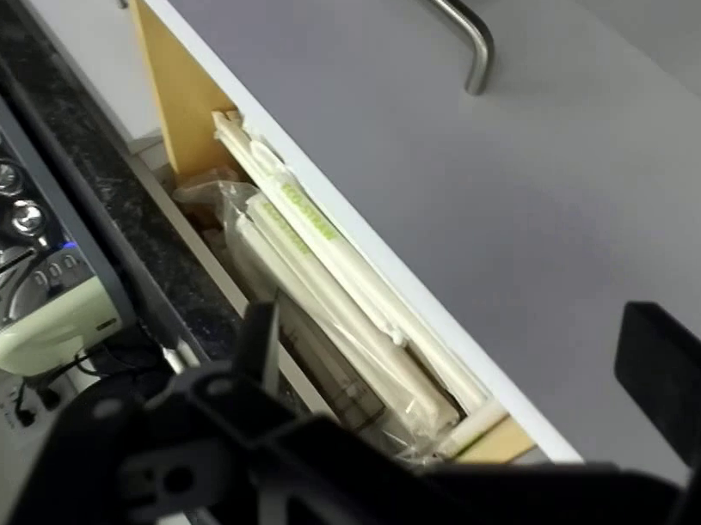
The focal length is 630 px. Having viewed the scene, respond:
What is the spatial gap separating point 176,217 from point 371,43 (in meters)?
0.281

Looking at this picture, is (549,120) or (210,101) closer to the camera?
(549,120)

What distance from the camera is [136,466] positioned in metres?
0.103

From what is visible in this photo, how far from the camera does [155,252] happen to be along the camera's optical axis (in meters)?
0.492

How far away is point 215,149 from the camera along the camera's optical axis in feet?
1.788

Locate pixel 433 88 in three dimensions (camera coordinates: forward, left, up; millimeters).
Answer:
(268, -35, 74)

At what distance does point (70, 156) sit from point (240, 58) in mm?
319

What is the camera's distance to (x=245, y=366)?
124 millimetres

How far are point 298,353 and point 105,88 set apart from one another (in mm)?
318

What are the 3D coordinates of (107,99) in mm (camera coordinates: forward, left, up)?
(573, 224, 151)

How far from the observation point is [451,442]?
414mm

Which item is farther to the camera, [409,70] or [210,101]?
[210,101]

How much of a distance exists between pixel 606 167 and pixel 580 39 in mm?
70

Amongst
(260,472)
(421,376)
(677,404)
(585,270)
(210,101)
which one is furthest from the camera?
(210,101)

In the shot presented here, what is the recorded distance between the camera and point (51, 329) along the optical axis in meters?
0.679

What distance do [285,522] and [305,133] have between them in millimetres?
181

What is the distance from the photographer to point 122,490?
0.307ft

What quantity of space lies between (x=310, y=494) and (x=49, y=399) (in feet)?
3.417

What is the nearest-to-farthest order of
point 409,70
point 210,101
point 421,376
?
1. point 409,70
2. point 421,376
3. point 210,101

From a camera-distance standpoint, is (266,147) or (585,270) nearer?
(585,270)

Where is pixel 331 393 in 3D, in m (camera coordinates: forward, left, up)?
(0.464, 0.014, -0.097)

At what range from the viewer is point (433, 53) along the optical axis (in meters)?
0.277

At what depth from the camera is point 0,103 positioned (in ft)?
2.215
